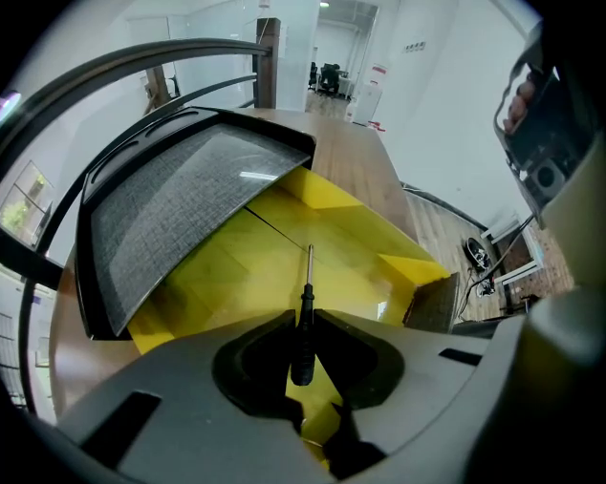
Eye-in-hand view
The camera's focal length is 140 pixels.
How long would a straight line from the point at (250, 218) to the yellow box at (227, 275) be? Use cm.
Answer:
~6.5 cm.
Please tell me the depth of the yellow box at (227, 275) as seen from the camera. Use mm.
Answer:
~120 mm.
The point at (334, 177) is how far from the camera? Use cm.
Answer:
~21.6 cm.
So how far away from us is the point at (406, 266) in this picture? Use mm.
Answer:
~137 mm.
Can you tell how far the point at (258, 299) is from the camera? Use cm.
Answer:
~11.5 cm.
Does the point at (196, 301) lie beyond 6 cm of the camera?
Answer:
Yes.
